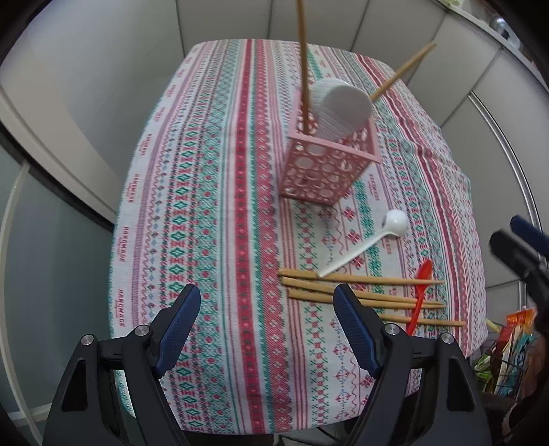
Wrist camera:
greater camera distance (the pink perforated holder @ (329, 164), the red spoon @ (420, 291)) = the red spoon
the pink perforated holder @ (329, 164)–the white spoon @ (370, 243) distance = 0.113 meters
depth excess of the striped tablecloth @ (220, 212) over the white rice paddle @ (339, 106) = 0.069 meters
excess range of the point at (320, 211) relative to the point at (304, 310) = 0.036 meters
